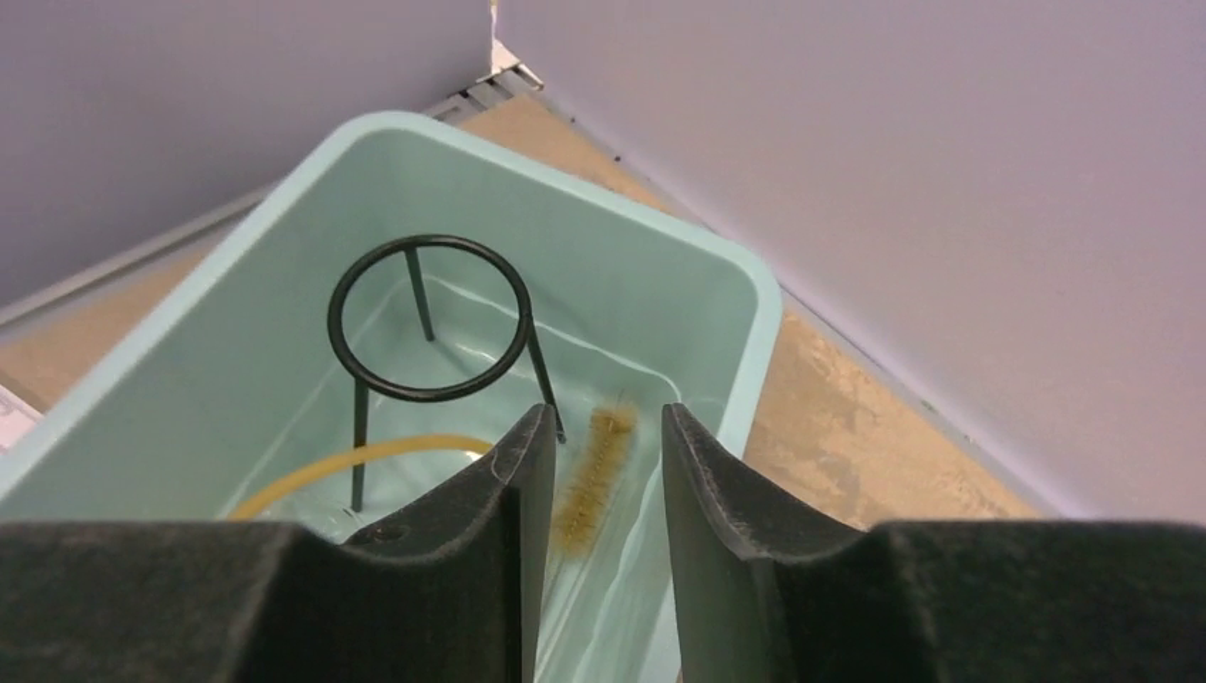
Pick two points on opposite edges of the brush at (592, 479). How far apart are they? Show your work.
Actual span ≈ 9.5 cm
Opposite edges: (562, 559), (622, 404)
Span in pixels = √((622 - 562)² + (559 - 404)²) = 166 px
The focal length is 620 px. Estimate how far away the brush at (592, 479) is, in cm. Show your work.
Distance = focal length × actual span / span in pixels = 620 × 9.5 / 166 = 35.5 cm
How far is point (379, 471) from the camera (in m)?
0.34
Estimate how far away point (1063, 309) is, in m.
0.34
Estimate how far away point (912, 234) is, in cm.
37.9
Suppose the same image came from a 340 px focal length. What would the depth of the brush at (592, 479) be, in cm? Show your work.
Distance = focal length × actual span / span in pixels = 340 × 9.5 / 166 = 19.5 cm
